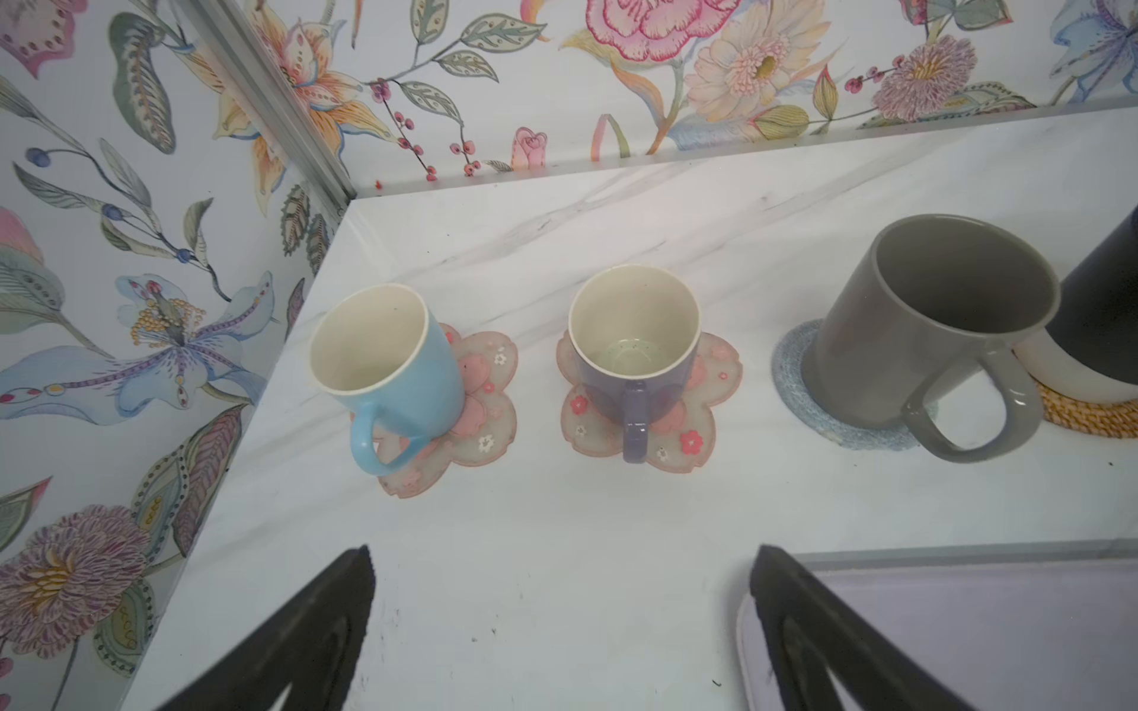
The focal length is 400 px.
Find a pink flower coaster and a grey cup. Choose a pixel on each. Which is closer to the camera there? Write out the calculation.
Pink flower coaster: at (483, 431), depth ≈ 33.1 cm
Grey cup: at (950, 290), depth ≈ 24.4 cm
Compare the depths: 24.4 < 33.1
Closer to the camera: grey cup
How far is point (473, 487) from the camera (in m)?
0.308
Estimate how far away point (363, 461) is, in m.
0.233
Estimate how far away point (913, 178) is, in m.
0.408
